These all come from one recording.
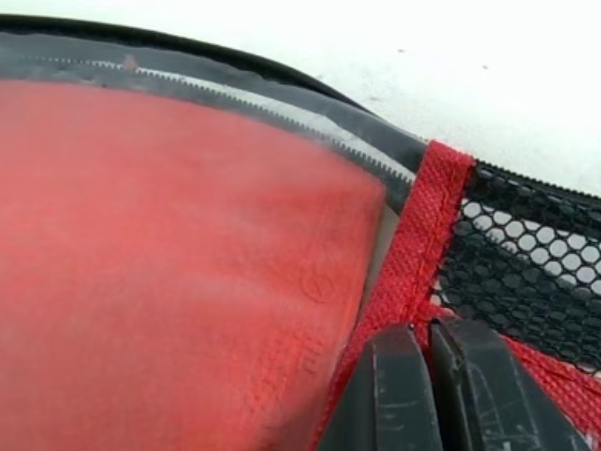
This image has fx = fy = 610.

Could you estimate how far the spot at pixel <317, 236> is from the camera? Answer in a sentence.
It's about 124 millimetres away.

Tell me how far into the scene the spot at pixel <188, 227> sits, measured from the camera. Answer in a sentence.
I'd estimate 124 millimetres.

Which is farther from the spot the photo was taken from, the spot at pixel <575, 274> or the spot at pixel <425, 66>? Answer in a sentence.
The farther one is the spot at pixel <425, 66>.

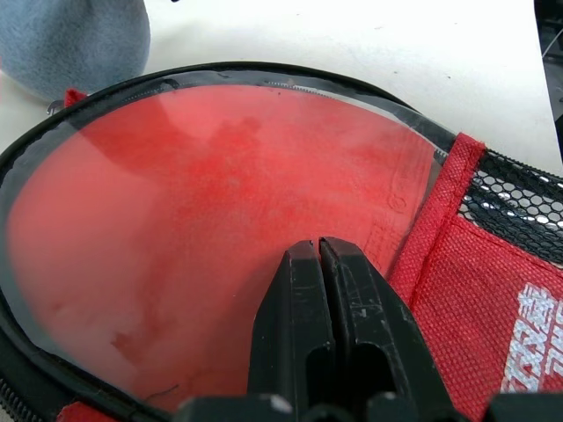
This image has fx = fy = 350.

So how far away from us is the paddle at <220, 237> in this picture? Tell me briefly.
About 114 millimetres from the camera.

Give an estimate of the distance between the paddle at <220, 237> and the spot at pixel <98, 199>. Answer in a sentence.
It's about 46 millimetres.

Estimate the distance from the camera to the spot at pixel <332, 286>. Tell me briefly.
Around 76 millimetres.

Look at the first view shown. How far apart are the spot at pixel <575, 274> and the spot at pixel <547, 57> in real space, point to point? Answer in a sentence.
It comes to 203 millimetres.

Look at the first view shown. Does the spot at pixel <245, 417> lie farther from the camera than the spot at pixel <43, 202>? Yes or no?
no

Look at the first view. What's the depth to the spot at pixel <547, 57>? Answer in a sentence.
I'd say 290 millimetres.

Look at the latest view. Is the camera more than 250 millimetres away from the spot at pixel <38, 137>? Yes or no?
no

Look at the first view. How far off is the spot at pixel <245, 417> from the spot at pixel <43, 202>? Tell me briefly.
Looks like 63 millimetres.

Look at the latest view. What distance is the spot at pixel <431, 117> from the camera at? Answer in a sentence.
The spot at pixel <431, 117> sits about 214 millimetres away.

